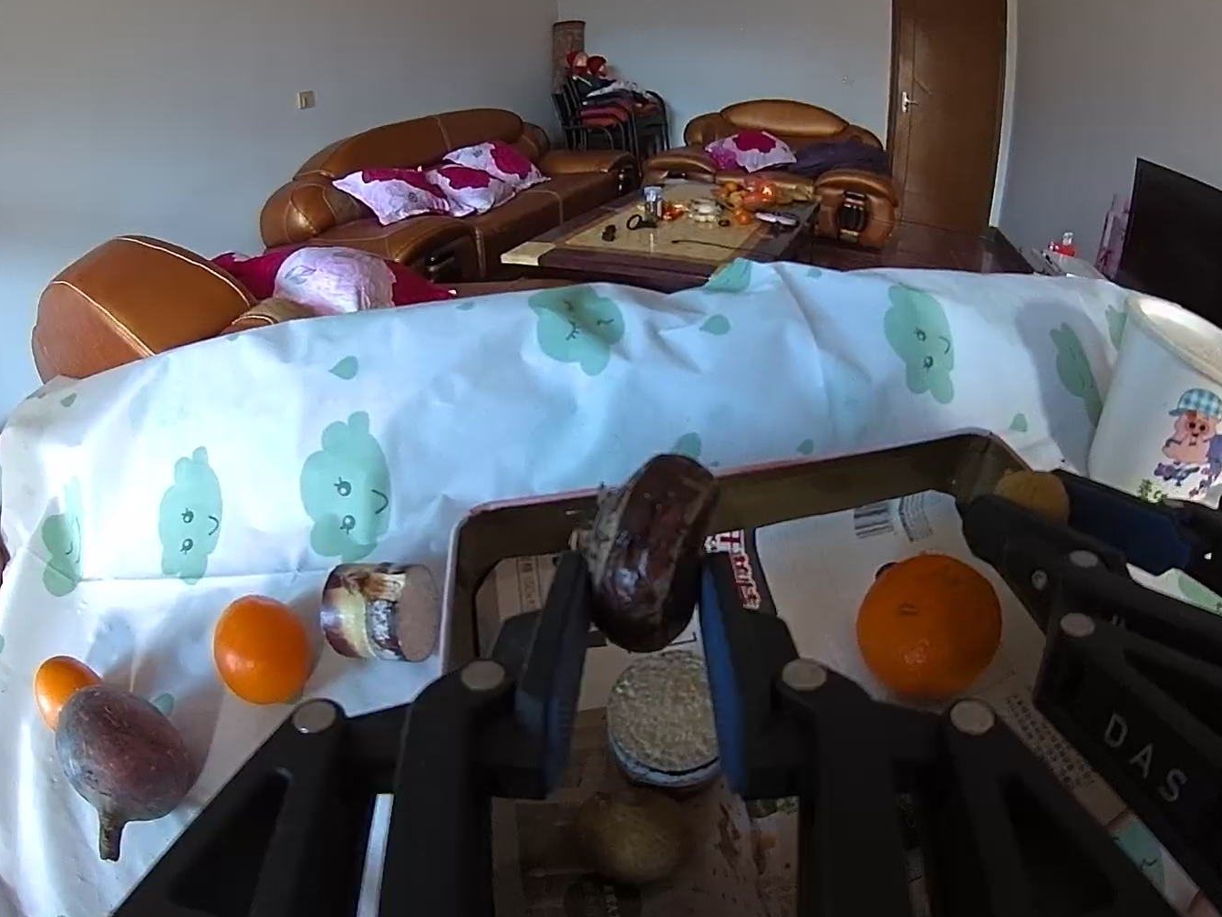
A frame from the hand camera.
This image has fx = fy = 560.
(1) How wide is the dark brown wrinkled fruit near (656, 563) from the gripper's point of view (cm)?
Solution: around 2 cm
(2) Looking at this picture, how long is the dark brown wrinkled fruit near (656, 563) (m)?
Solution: around 0.04 m
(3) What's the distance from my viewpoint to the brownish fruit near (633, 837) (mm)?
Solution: around 102 mm
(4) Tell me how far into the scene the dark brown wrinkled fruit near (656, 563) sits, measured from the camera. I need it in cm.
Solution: around 10 cm
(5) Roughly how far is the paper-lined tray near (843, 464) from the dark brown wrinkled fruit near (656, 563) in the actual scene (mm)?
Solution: around 108 mm
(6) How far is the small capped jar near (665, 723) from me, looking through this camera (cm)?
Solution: around 12 cm
